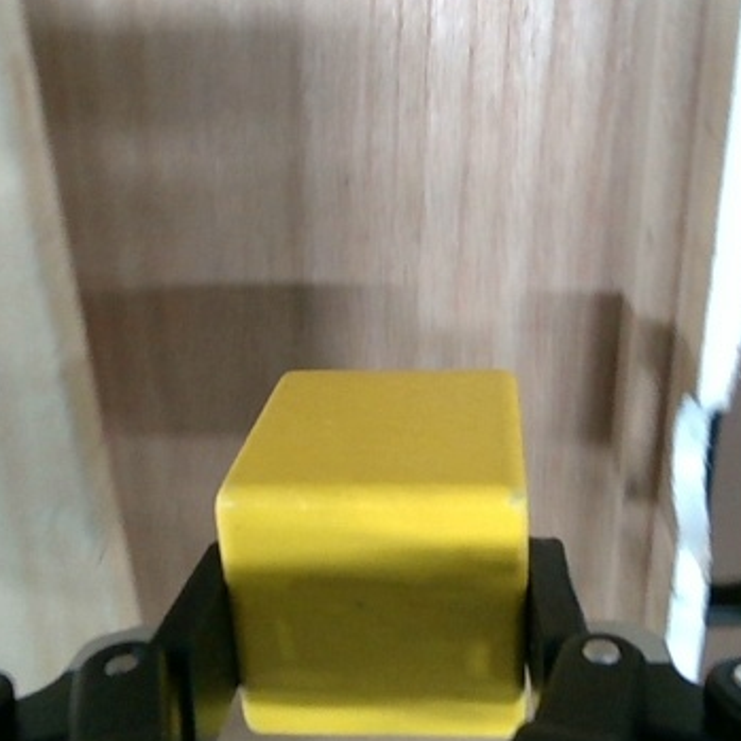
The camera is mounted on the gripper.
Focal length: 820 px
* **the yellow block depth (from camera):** 12.9 cm.
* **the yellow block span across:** 4.9 cm.
